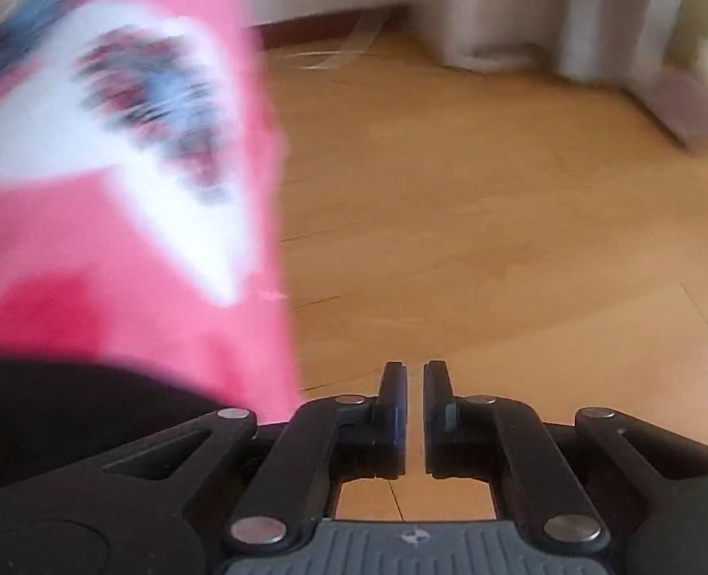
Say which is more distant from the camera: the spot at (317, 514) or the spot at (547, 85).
the spot at (547, 85)
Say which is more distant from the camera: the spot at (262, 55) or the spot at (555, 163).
the spot at (262, 55)
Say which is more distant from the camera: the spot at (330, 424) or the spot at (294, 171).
the spot at (294, 171)
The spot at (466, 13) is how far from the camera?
39.4 in
